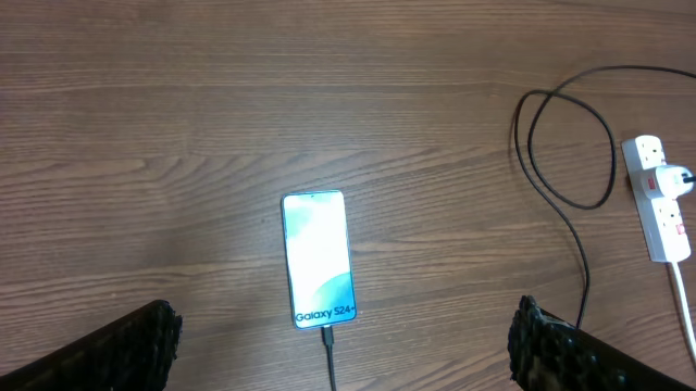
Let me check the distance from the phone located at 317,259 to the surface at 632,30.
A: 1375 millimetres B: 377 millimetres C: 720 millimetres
C
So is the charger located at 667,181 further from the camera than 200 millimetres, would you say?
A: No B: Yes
B
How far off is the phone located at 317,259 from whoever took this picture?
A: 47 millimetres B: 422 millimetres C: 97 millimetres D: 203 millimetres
B
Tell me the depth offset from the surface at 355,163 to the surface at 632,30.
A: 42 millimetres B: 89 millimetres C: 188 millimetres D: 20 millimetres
C
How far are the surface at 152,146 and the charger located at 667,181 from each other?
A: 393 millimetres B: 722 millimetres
B
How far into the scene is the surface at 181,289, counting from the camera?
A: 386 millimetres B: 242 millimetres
A
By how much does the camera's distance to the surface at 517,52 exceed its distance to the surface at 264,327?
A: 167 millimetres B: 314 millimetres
A
